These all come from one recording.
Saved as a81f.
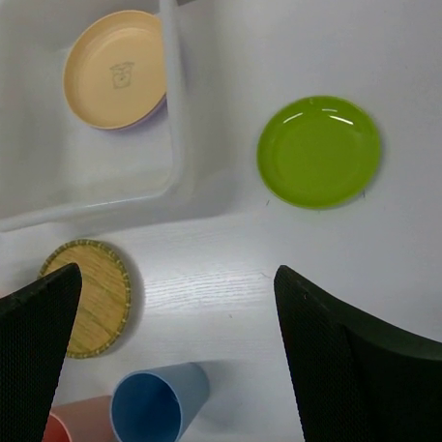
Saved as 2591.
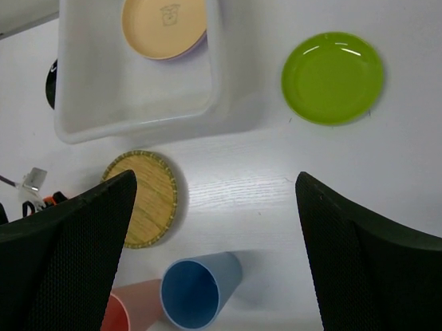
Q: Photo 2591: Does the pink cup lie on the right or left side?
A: Left.
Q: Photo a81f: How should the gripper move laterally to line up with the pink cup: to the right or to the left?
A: Left.
